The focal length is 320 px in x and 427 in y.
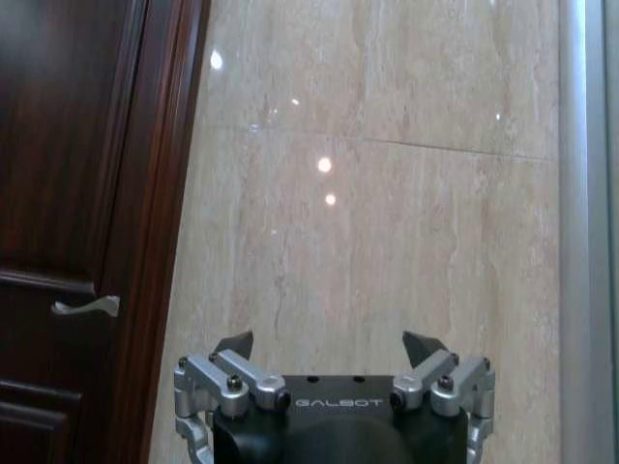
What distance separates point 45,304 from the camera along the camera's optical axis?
530 millimetres

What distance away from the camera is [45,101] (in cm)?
58.4

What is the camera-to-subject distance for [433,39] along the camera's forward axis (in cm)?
43.1

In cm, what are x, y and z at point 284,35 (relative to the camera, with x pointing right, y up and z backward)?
(-3.8, 22.1, -45.3)

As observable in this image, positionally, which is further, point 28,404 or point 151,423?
point 28,404

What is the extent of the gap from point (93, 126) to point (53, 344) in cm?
29.3

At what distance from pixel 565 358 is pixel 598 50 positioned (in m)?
0.28

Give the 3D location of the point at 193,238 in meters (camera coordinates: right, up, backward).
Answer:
(-0.159, 0.000, -0.423)

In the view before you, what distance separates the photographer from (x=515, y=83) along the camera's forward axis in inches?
16.24

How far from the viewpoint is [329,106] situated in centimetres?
43.1

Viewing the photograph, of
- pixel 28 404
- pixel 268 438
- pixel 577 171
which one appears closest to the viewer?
pixel 268 438

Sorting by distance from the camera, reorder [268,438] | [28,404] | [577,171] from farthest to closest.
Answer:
1. [28,404]
2. [577,171]
3. [268,438]

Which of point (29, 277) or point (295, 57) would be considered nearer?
point (295, 57)

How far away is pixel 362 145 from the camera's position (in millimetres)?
419

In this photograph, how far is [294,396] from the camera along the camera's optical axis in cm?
12.7

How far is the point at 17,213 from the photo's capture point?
55.9 cm

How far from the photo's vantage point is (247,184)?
427 mm

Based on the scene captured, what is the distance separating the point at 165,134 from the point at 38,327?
0.35 metres

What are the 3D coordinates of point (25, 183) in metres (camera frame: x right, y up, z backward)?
(-0.520, 0.075, -0.566)

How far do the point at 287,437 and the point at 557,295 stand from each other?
0.40m

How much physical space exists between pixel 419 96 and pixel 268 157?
21.4 centimetres

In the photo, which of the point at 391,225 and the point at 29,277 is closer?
the point at 391,225

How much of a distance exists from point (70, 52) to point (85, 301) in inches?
14.22
